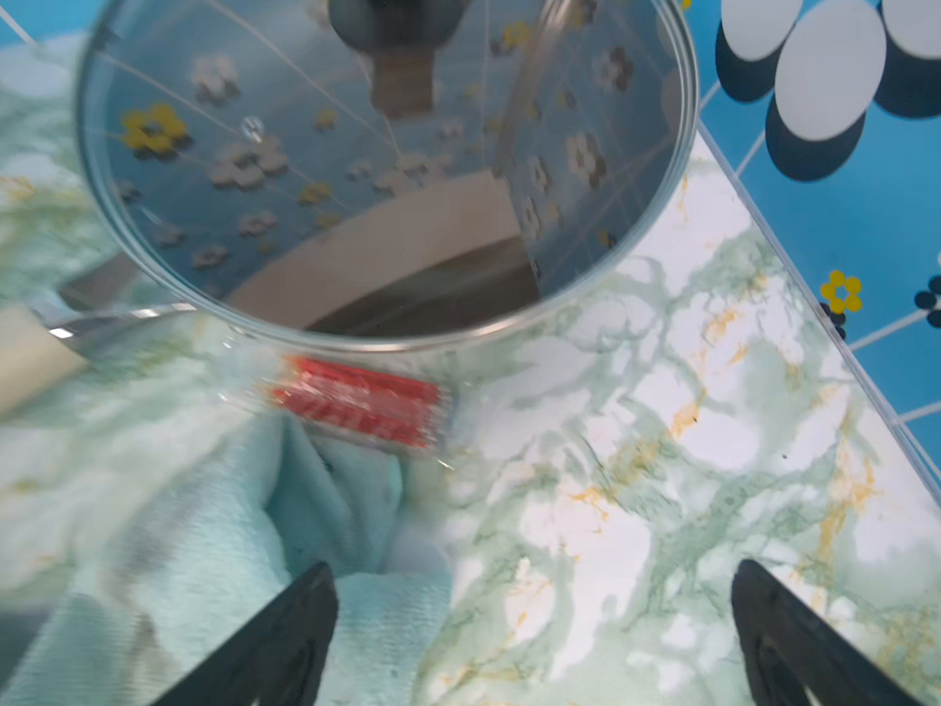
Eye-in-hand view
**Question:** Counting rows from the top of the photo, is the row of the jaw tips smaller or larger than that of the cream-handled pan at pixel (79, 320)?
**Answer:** larger

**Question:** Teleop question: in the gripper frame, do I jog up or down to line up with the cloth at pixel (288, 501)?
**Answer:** down

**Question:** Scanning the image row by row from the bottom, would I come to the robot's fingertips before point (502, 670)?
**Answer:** no

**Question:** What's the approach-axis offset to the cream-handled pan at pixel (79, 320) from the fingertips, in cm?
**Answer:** roughly 8.8 cm

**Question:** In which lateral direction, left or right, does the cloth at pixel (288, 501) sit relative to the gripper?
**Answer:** left

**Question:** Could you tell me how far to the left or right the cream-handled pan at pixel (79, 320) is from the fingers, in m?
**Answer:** left: 0.181 m

